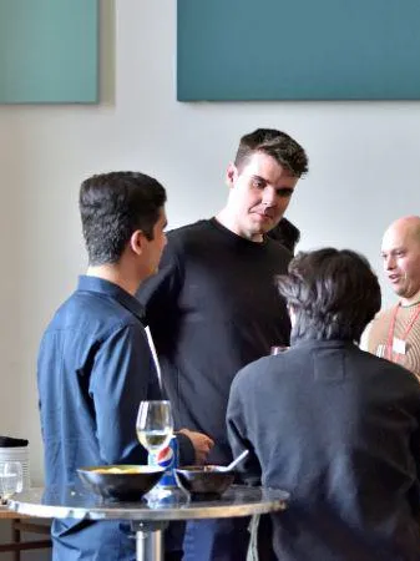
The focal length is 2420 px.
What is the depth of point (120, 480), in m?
4.701
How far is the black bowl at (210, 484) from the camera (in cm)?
486.8
